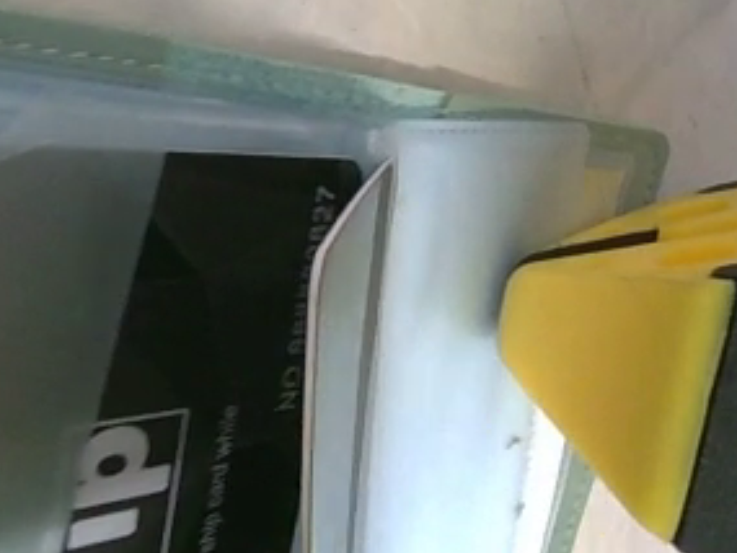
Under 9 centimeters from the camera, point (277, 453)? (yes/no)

No.

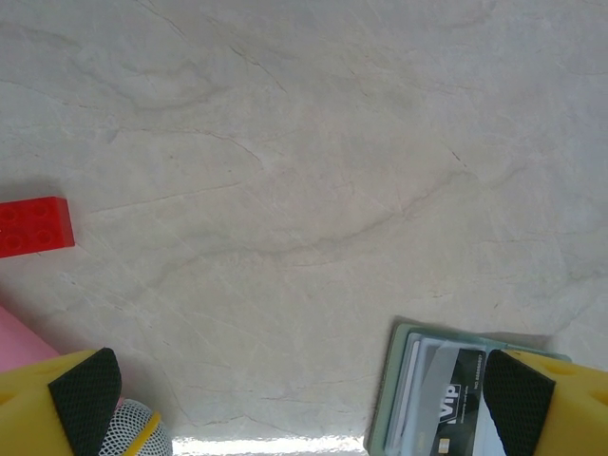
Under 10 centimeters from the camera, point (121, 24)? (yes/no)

No.

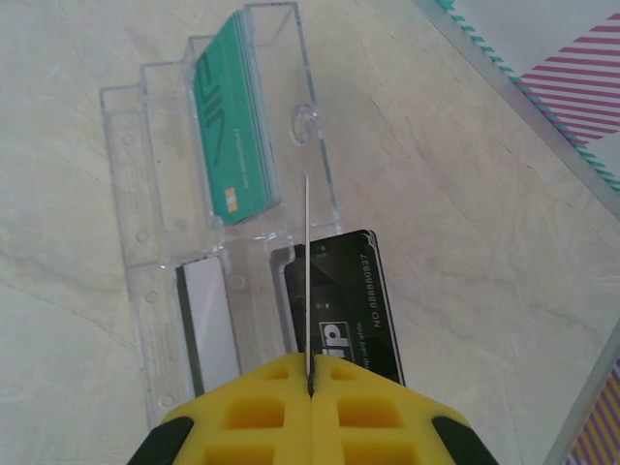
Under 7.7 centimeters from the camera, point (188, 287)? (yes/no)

No.

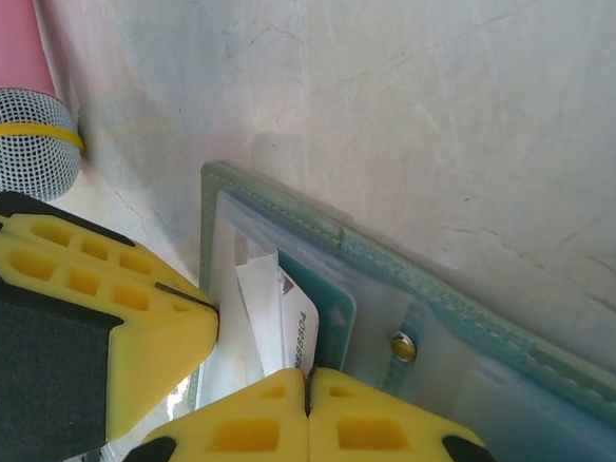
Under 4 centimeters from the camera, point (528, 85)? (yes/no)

No.

